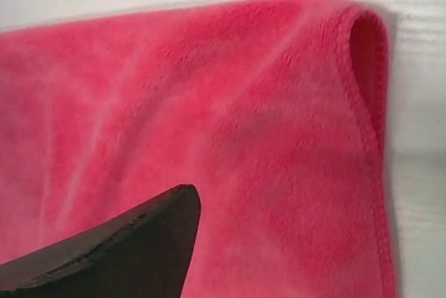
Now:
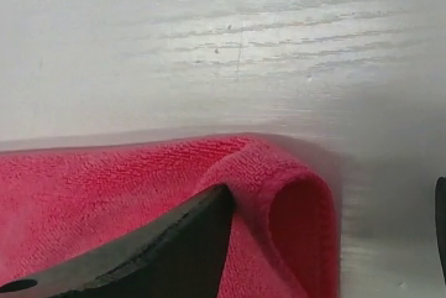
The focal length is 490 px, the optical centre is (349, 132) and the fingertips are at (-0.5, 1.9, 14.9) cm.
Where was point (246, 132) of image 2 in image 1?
out of view
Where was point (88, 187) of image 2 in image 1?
[187, 31]
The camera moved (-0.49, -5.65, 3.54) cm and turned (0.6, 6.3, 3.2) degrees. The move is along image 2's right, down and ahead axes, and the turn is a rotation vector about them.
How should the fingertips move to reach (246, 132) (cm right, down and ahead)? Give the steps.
In image 1: out of view, so can't triangulate
Depth ≈ 15.9 cm
Right of the camera = (x − centre x) × depth / focal length = (246 − 349) × 15.9 / 490 = -3.3 cm
Down from the camera = (y − centre y) × depth / focal length = (132 − 132) × 15.9 / 490 = 0.0 cm
Offset = (right, down, depth) − fingertips = (-3.3, 0.0, 15.9) − (-0.5, 1.9, 14.9) = (-2.8, -1.9, 1.0) cm
Between the fingers? no
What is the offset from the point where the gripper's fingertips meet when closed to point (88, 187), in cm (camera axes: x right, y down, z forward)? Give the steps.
In image 1: (187, 31)
Lens distortion: small
With the camera's turn undone = (187, 31) rotated by (-0.6, -6.3, -3.2) degrees = (120, 43)
Parallax in y = 43 − 187 = -144 px
Pixels from centre = 43 − 132 = -89 px
Depth = (focal length × move down − pixels from centre × move ahead) / parallax = (490 × (-5.65) − (-89) × 3.54) / (-144) = (-2768.5 − (-315.06)) / (-144) = -2453.44 / (-144) = 17.0 cm
Right of the camera = (x − centre x) × depth / focal length = (88 − 349) × 17.0 / 490 = -9.1 cm
Down from the camera = (y − centre y) × depth / focal length = (187 − 132) × 17.0 / 490 = 1.9 cm
Offset = (right, down, depth) − fingertips = (-9.1, 1.9, 17.0) − (-0.5, 1.9, 14.9) = (-8.6, 0.0, 2.1) cm
Between the fingers? no
